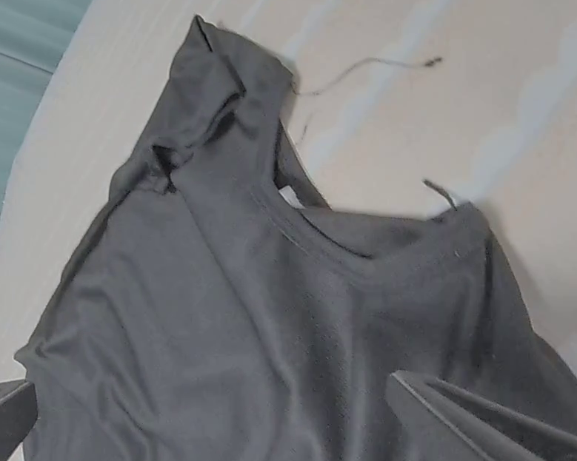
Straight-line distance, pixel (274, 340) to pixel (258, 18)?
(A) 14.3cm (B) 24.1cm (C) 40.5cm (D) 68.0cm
B

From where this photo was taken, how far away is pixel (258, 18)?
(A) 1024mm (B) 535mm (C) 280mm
C

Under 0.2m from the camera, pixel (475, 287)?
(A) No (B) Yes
B

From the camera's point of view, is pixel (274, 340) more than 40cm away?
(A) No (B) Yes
A

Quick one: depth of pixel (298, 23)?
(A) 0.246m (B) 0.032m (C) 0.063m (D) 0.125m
A

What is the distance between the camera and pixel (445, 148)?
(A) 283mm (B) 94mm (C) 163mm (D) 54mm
C

